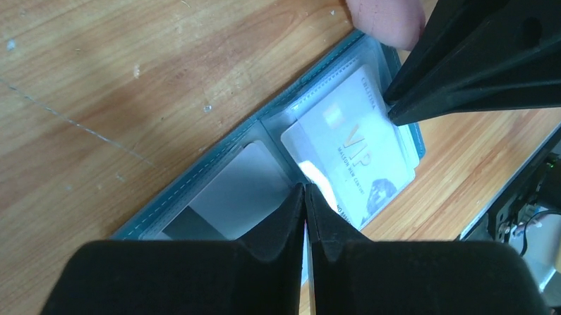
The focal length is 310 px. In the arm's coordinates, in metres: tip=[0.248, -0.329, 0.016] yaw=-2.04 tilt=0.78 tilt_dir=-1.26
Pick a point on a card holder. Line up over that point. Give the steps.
Card holder: at (236, 184)
Where the gripper would land: (294, 181)
Offset right in the picture ≈ -0.035 m
Offset up in the picture ≈ 0.011 m
Picture right, in the arm's axes = (cos(yaw), sin(yaw)) = (cos(-2.04), sin(-2.04)) = (-0.452, -0.892)
Picture up, in the arm's axes = (-sin(yaw), cos(yaw)) = (0.892, -0.452)
Move = offset right × picture right + offset up × picture up = -0.035 × (-0.452, -0.892) + 0.011 × (0.892, -0.452) = (0.026, 0.026) m
Target = tip + move = (0.248, -0.329) + (0.026, 0.026) = (0.274, -0.303) m
Distance to move = √(0.026² + 0.026²) = 0.037 m
Lined up to begin with (within 0.02 m)? 0.037 ≥ 0.02, so no
